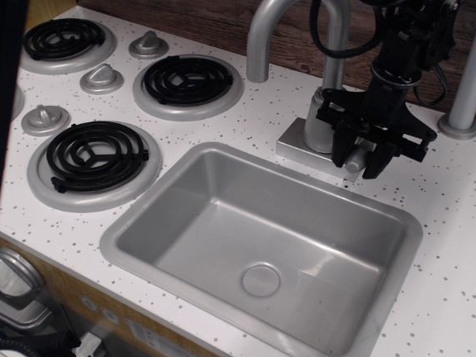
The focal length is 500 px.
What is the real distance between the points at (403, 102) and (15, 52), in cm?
36.8
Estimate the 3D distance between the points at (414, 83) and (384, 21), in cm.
5.2
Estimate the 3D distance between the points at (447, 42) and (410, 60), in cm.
3.3
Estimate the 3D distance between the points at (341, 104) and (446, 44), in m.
0.095
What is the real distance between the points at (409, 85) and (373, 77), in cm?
2.8
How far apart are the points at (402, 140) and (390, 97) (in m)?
0.052
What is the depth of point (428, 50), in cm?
35.9
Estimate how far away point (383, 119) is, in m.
0.418
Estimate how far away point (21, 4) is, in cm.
12.8
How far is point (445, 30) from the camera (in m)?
0.356
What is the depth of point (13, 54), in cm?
13.3
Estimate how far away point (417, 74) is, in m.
0.393
